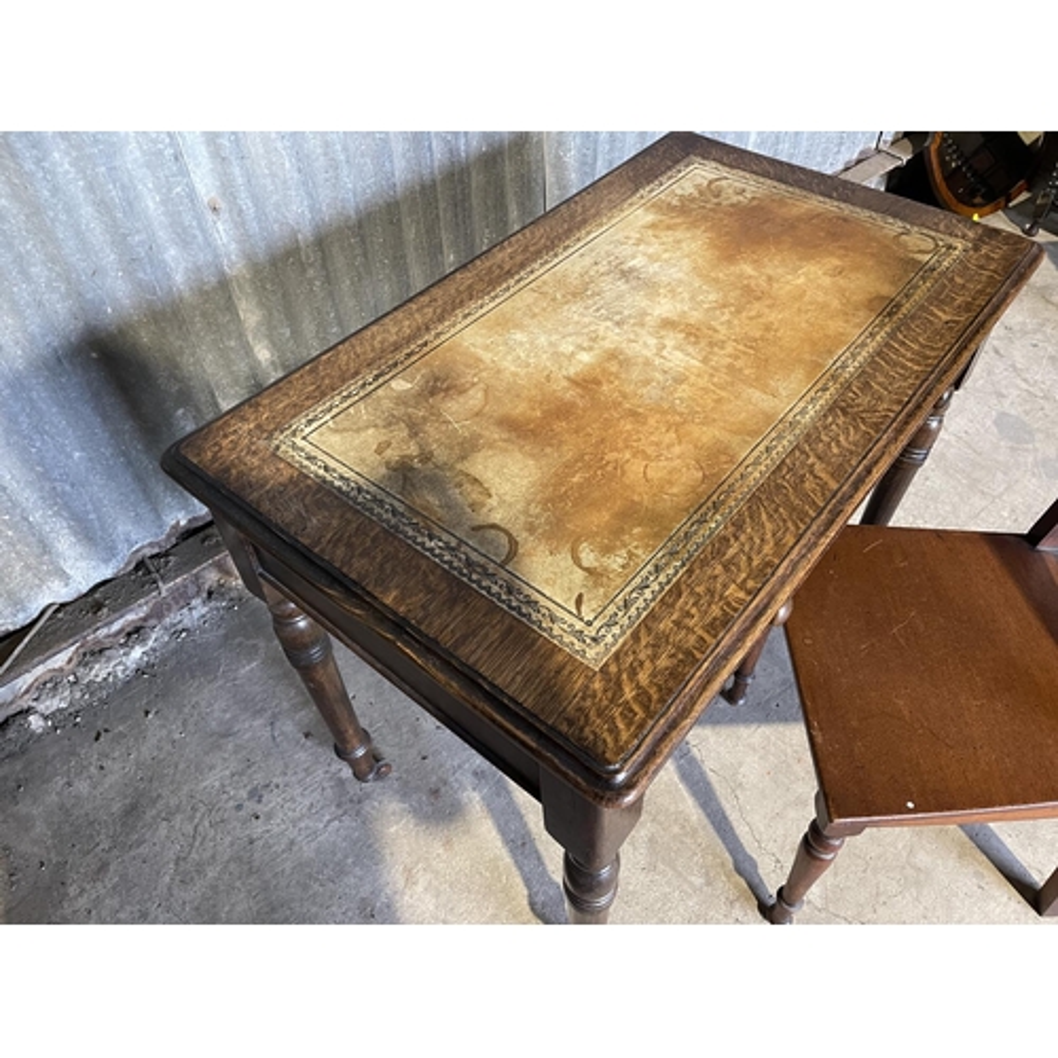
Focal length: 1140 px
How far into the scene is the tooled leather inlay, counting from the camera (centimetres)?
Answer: 119.8
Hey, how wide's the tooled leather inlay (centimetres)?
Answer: 33.4
